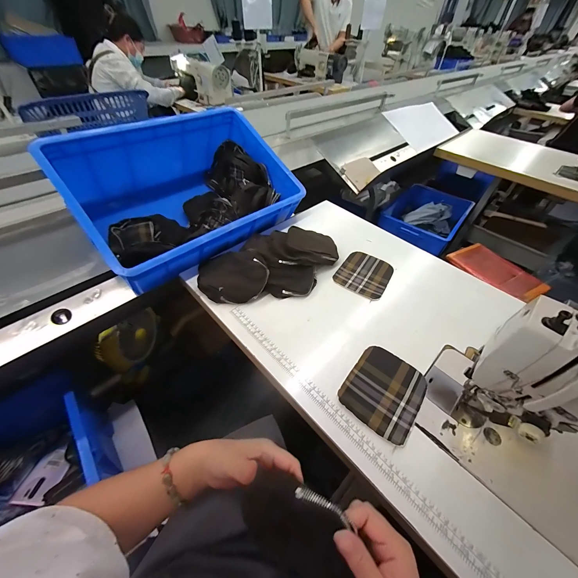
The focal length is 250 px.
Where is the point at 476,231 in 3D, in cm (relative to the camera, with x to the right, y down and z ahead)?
(110.3, -33.8, 149.0)

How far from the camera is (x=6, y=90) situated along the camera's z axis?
1.129m

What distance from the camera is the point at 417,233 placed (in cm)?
122.7

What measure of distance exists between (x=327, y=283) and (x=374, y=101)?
1.293m

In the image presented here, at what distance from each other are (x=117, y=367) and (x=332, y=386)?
2.356 feet

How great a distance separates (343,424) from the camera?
390 millimetres

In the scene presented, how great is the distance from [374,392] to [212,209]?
0.625 metres

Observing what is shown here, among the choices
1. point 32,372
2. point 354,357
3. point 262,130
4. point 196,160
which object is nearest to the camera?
point 354,357

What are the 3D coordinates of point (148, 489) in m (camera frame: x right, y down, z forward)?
(-0.171, 0.245, 0.309)

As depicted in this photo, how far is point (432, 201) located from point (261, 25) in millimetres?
1433

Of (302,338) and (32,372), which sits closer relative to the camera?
(302,338)

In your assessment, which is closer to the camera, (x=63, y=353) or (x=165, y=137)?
(x=63, y=353)

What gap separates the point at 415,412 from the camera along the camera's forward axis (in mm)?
404

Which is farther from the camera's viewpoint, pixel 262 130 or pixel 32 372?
pixel 262 130

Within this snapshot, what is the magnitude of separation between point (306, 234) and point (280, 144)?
0.640 metres

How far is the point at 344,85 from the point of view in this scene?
7.188 feet

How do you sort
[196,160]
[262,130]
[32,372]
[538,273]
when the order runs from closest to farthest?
[32,372]
[196,160]
[262,130]
[538,273]

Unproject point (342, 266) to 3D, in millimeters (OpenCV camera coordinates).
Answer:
(132, -55, 624)

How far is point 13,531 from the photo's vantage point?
24.1 centimetres

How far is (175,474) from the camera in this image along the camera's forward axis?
31.6 centimetres

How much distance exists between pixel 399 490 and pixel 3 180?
3.245 feet

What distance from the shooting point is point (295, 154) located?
1.131 m

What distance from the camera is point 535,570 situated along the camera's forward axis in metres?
0.324
